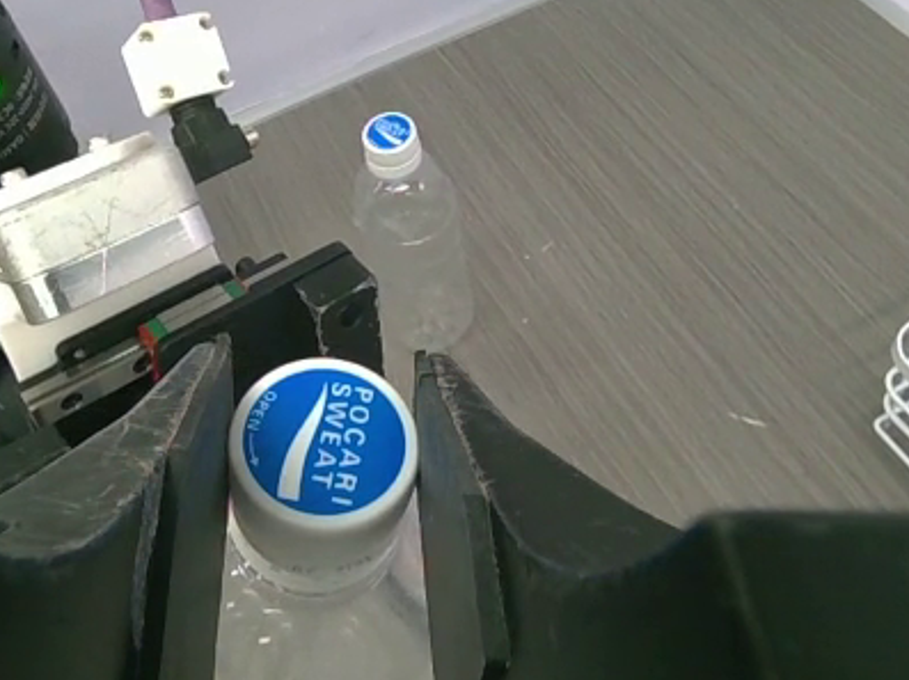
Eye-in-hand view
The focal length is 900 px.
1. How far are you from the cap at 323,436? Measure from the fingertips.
Around 1.9 cm, I'd say.
